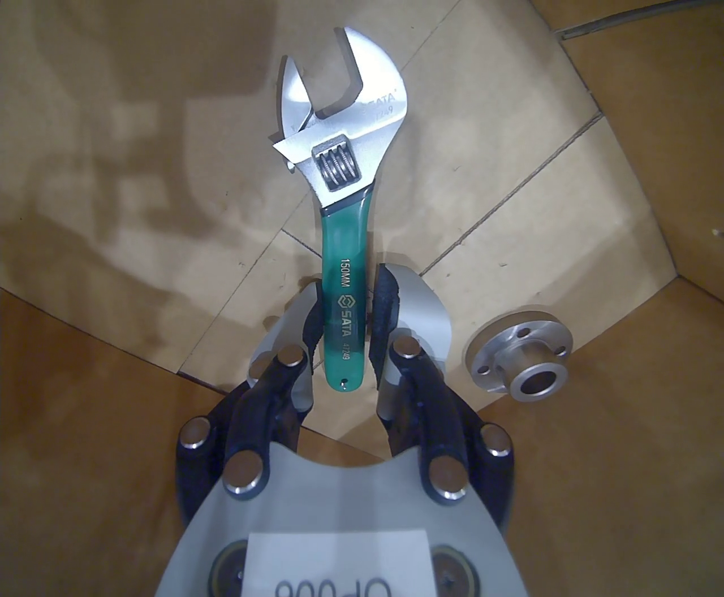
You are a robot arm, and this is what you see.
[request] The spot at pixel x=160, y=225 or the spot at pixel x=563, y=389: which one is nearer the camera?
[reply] the spot at pixel x=160, y=225
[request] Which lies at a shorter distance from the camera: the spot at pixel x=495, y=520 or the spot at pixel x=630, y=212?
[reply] the spot at pixel x=495, y=520
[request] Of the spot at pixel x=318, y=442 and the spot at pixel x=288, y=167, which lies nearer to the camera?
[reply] the spot at pixel x=288, y=167
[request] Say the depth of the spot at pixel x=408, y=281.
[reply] approximately 10.5cm
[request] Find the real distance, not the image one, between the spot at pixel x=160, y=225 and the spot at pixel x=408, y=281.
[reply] approximately 10.2cm
